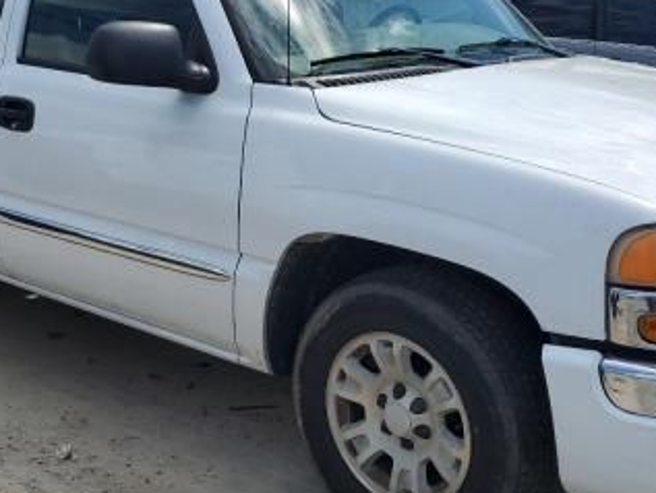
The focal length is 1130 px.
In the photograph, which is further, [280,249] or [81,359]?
[81,359]

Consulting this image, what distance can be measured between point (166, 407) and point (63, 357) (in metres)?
0.76

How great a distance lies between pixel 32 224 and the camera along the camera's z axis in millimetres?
4342

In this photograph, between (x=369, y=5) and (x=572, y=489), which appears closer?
(x=572, y=489)

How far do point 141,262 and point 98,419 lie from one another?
0.83m

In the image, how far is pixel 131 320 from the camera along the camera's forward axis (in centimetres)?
417

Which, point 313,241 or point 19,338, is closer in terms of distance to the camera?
point 313,241

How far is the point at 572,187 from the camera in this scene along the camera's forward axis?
2.89 meters

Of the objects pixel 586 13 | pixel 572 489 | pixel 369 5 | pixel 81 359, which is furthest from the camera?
pixel 586 13

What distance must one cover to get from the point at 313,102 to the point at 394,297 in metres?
0.68

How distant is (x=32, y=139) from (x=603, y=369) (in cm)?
242

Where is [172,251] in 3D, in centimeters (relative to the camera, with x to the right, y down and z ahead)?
(-53, 2, 383)

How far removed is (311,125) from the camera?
3414 mm

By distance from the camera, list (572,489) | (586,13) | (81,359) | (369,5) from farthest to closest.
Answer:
(586,13) → (81,359) → (369,5) → (572,489)

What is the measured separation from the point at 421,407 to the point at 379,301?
33 centimetres

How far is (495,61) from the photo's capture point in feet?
13.6

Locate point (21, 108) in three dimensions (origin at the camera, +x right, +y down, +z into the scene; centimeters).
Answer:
(-117, -53, 430)

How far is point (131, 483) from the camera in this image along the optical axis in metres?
3.91

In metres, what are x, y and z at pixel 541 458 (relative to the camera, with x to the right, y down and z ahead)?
(0.58, 0.58, 3.08)

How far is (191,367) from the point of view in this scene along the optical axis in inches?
196

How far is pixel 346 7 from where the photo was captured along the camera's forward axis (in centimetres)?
394

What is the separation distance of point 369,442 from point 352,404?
0.13 m

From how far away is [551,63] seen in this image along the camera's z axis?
430 cm
